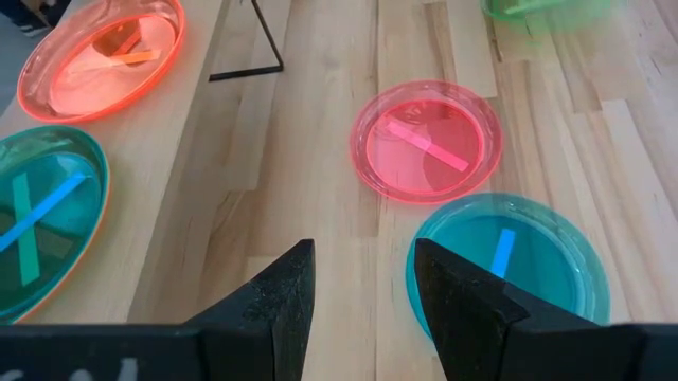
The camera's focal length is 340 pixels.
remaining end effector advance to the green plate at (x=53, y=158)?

Approx. 160 mm.

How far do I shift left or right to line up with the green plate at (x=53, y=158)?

Around 232 mm to the left.

